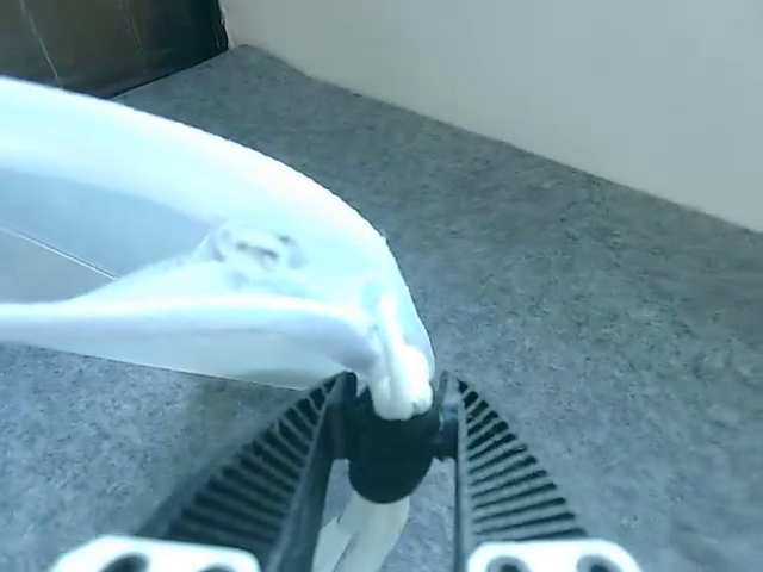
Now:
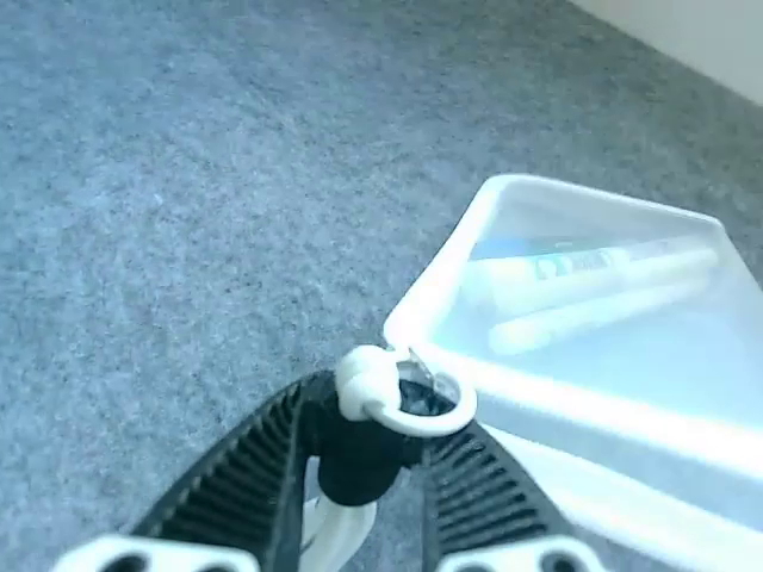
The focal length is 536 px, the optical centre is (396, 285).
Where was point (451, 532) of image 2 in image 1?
on the gripper
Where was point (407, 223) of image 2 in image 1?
hidden
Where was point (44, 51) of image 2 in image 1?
out of view
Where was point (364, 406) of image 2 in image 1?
moved
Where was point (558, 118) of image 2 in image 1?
[523, 296]
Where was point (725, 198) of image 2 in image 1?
[726, 363]
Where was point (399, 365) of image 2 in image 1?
moved
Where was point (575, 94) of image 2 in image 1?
[536, 259]
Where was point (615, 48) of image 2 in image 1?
[569, 187]
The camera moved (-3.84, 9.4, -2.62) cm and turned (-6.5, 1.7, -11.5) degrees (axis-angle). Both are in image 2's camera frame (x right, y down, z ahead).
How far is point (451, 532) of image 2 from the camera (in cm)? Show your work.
Same point in image 1: it moves with the camera, so can't triangulate
Depth ≈ 8.2 cm
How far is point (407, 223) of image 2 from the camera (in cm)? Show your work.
Same point in image 1: hidden, so can't triangulate
Depth ≈ 28.3 cm
